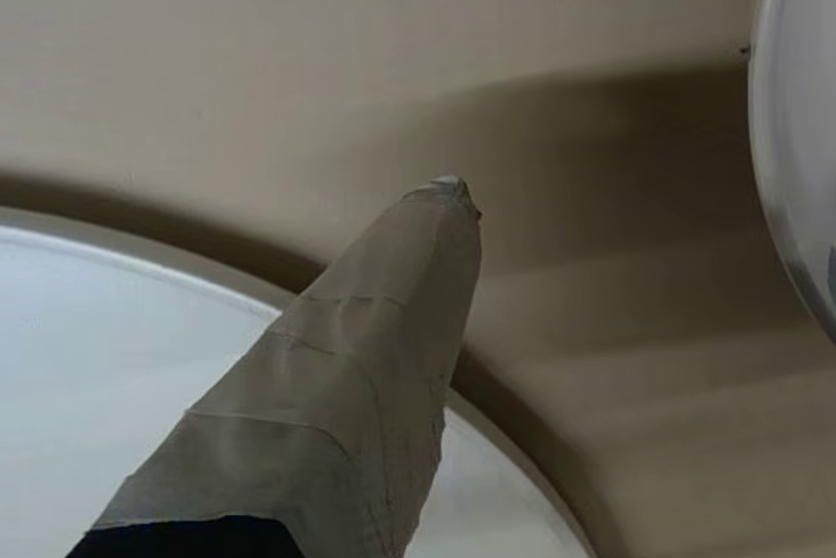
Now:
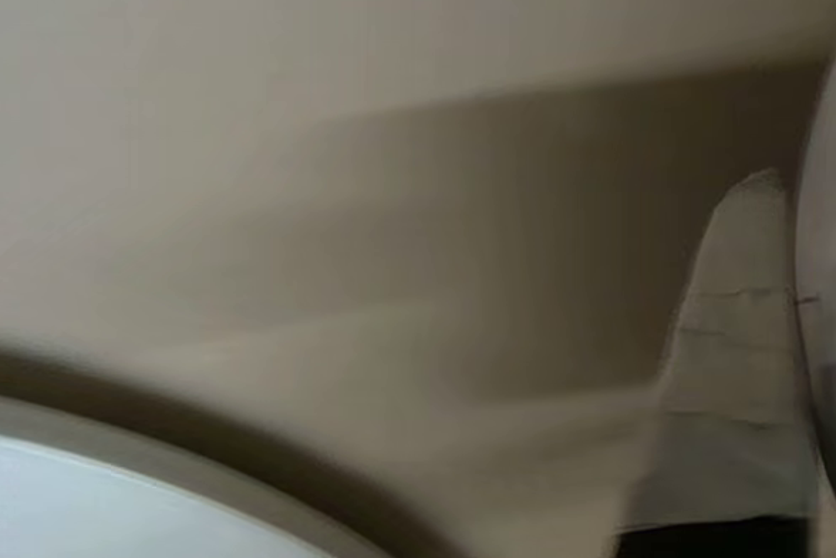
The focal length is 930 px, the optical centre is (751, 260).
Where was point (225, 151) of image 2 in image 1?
out of view
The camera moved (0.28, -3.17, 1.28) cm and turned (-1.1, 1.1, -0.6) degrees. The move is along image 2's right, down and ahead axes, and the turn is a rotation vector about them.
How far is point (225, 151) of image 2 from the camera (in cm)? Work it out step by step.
In image 1: out of view, so can't triangulate
Depth by eye ≈ 13.9 cm
